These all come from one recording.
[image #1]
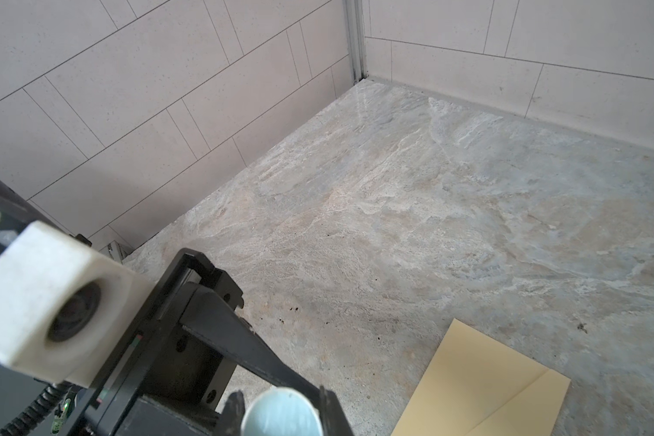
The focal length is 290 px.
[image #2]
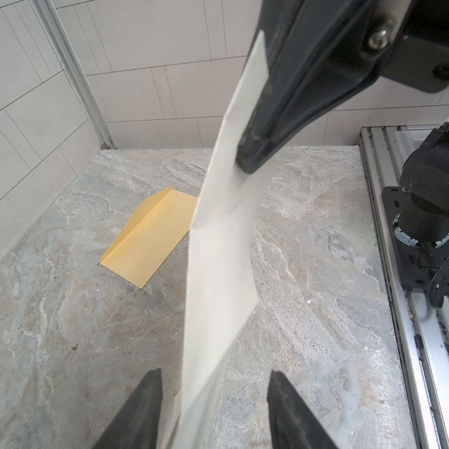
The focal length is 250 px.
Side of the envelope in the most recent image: left.
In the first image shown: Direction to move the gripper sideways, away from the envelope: left.
